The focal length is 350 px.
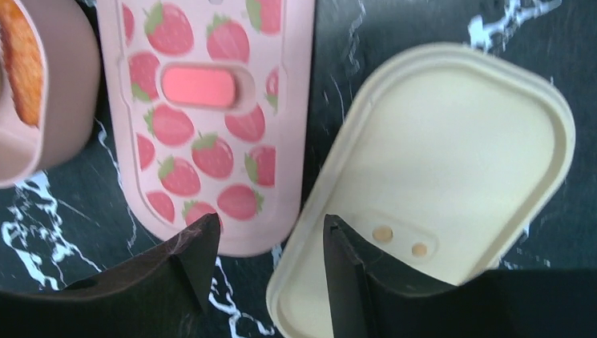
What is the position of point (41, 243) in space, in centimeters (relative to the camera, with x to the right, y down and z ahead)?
(-17.7, 5.2, 22.9)

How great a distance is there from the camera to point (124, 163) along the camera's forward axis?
187 mm

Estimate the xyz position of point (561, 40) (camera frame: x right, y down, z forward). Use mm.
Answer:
(109, -53, 149)

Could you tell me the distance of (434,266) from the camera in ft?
0.612

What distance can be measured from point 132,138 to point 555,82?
0.202 metres

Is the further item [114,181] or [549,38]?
[114,181]

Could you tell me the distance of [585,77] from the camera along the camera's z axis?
15.2 cm

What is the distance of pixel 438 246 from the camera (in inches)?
7.16

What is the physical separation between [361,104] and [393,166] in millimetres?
35

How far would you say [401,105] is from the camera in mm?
159

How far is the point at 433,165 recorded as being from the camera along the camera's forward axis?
0.551ft

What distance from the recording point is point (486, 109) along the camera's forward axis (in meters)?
0.156

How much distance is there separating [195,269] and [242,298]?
126mm

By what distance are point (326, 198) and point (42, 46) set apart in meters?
0.139

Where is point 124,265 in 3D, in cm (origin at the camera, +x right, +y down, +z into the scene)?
(-4.5, 2.5, 8.7)

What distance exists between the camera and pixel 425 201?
0.174m

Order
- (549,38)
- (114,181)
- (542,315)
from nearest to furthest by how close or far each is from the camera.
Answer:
(542,315) → (549,38) → (114,181)

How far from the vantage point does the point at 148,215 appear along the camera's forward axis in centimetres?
19.6

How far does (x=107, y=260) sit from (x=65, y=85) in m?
0.126

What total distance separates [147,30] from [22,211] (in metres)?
0.159

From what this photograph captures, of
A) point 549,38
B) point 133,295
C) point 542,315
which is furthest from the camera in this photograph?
point 549,38

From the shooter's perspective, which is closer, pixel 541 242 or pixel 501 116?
pixel 501 116
